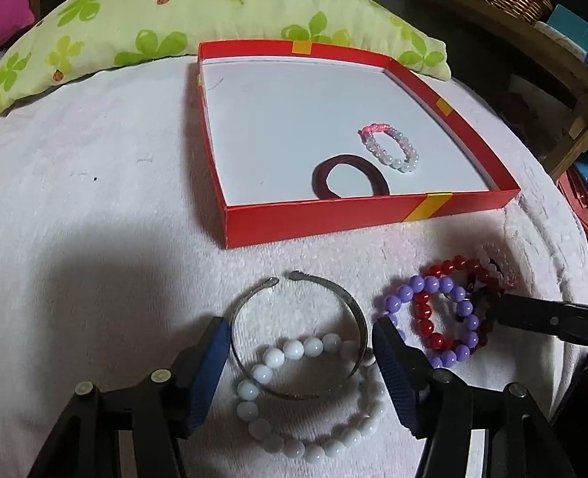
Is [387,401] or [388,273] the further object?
[388,273]

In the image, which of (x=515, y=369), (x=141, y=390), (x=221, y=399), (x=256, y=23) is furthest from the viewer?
(x=256, y=23)

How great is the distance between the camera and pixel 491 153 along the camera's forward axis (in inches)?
8.64

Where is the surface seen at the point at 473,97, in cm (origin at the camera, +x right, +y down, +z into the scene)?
(39.5, -32.0, 45.7)

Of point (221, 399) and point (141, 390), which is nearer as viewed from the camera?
point (141, 390)

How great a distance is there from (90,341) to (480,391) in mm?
164

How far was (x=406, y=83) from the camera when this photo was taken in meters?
0.31

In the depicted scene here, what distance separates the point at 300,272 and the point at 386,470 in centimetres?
11.4

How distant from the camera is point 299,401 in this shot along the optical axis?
0.11m

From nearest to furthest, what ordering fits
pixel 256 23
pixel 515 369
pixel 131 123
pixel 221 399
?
1. pixel 221 399
2. pixel 515 369
3. pixel 131 123
4. pixel 256 23

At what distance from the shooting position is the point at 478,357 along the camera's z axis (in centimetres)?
13.0

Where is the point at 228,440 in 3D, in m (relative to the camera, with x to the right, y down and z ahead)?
(-0.029, 0.086, 0.093)

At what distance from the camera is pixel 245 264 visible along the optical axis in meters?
0.14

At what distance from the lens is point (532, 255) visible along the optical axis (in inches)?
7.51

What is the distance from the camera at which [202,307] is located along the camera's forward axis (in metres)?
0.12

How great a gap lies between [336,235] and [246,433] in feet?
0.38

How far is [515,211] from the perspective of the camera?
22.3 centimetres

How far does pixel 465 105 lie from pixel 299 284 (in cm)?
48.6

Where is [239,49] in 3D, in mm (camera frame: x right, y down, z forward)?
(-64, -224, 265)

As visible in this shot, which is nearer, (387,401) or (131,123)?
(387,401)

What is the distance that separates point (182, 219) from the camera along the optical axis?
5.86 inches

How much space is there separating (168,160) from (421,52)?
0.47 meters

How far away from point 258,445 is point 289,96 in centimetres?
26.0
